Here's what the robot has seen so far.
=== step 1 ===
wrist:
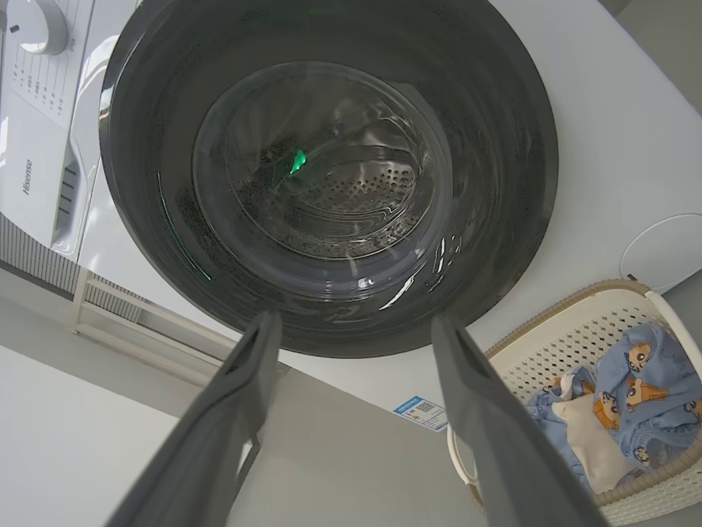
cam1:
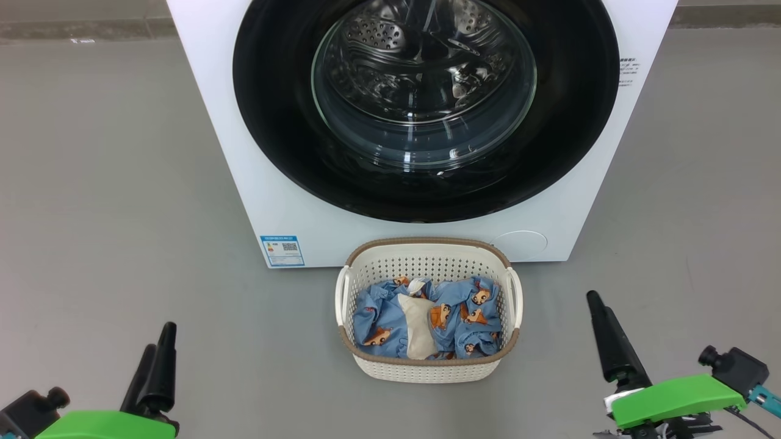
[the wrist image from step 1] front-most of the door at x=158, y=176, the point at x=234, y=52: point at x=234, y=52
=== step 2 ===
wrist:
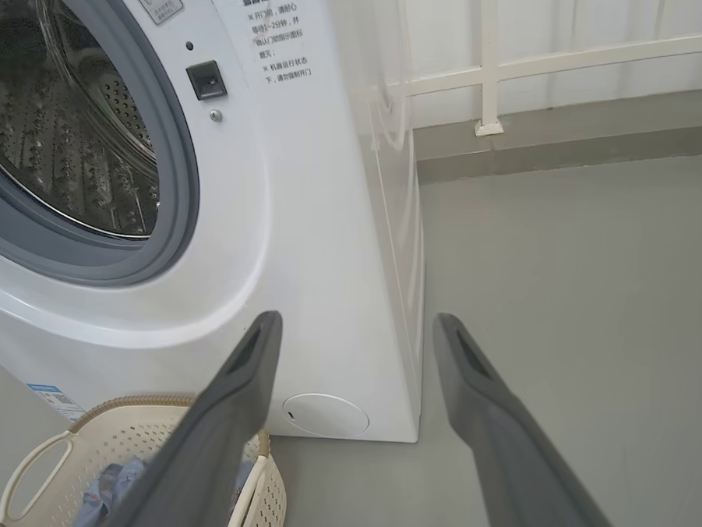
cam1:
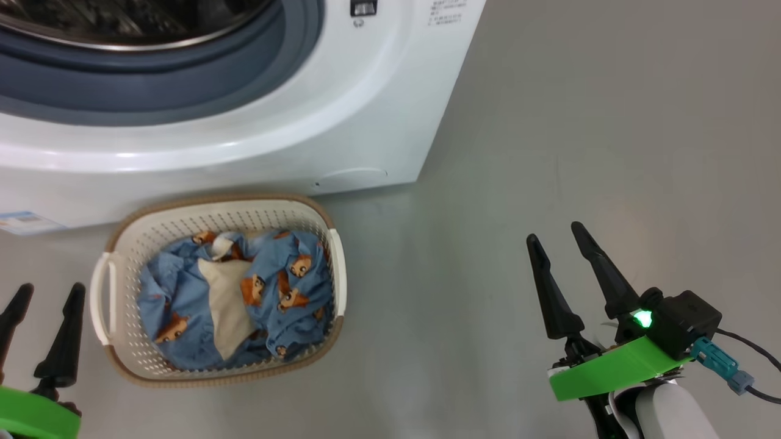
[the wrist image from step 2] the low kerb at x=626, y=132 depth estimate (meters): 0.870
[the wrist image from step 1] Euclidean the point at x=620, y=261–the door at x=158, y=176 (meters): 0.547
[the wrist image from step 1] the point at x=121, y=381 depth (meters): 1.540
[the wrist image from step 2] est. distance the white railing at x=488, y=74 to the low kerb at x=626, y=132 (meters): 0.338
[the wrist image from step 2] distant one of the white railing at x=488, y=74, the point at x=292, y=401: white railing at x=488, y=74
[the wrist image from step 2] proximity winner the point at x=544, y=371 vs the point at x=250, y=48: point at x=250, y=48
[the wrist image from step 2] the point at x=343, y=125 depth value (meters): 0.232
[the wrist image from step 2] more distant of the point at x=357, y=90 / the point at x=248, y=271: point at x=248, y=271
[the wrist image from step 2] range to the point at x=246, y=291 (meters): 0.345
